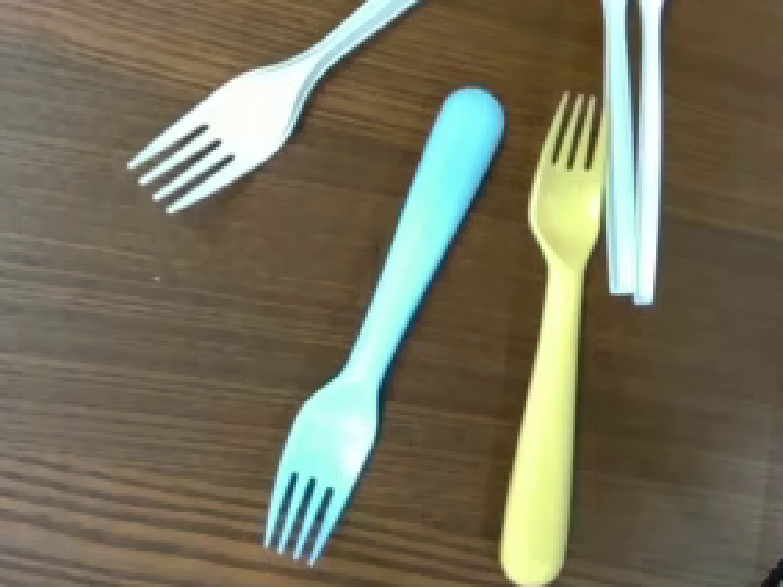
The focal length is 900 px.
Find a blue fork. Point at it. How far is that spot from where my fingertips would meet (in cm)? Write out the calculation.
Where the fingertips would meet: at (368, 558), depth ~ 9.5 cm
Blue fork: at (330, 441), depth ~ 27.8 cm
Ahead = object depth - fingertip depth = 27.8 - 9.5 = 18.3 cm
Right of the fingertips ~ -1.4 cm
Down from the fingertips ~ 2.9 cm
Total distance = sqrt(ahead**2 + right**2 + down**2) = sqrt(18.3**2 + (-1.4)**2 + 2.9**2) = 18.6 cm
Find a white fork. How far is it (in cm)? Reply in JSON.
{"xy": [231, 131], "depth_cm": 28.2}
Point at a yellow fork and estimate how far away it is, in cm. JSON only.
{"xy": [571, 167], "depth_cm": 30.4}
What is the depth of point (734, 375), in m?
0.31
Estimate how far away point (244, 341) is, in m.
0.28
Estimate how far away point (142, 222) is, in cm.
27.7
